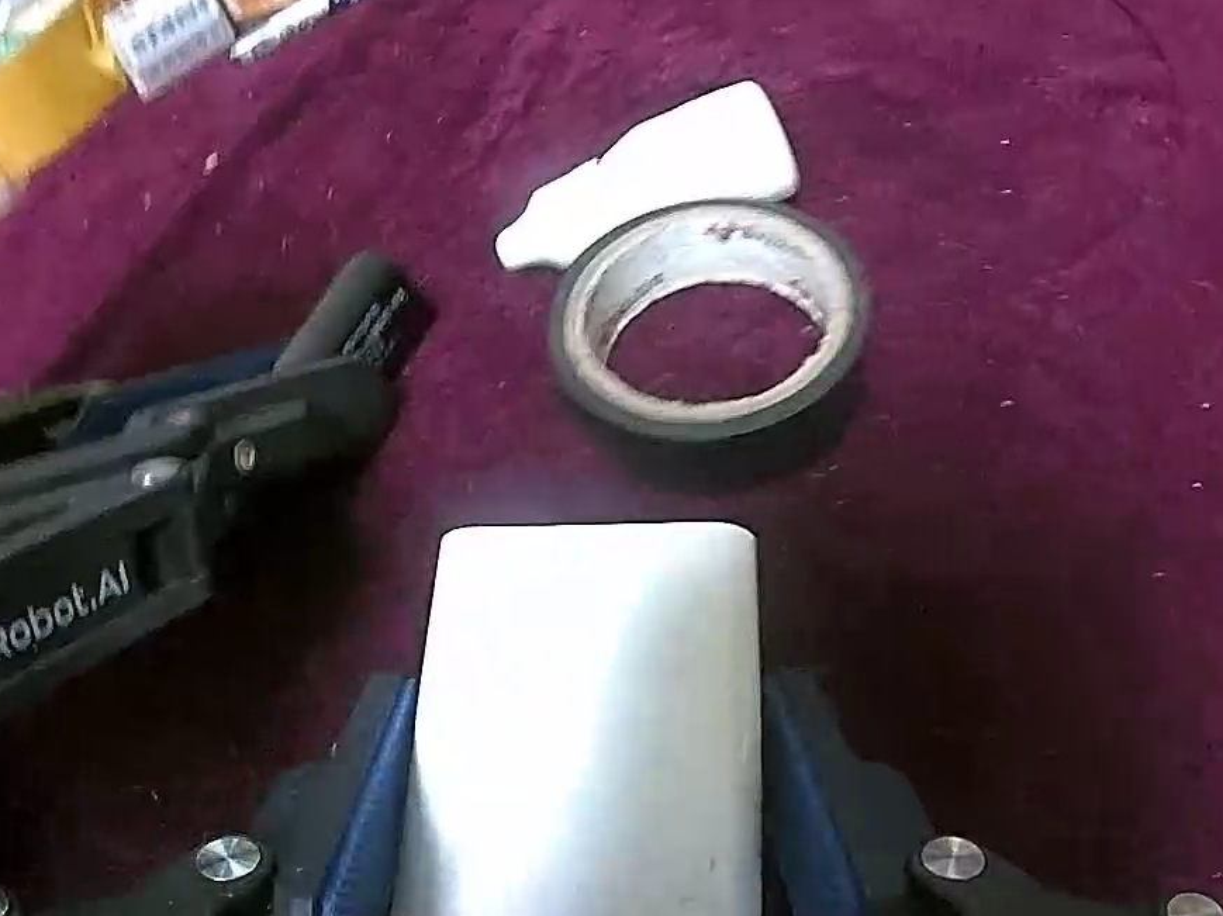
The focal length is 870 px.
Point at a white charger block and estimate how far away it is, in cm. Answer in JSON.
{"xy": [584, 785], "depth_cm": 10.1}
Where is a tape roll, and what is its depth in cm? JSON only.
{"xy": [780, 251], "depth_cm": 15.9}
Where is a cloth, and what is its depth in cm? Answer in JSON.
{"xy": [1187, 549], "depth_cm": 12.0}
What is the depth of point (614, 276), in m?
0.16
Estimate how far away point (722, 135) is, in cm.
16.1
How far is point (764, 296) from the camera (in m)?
0.17
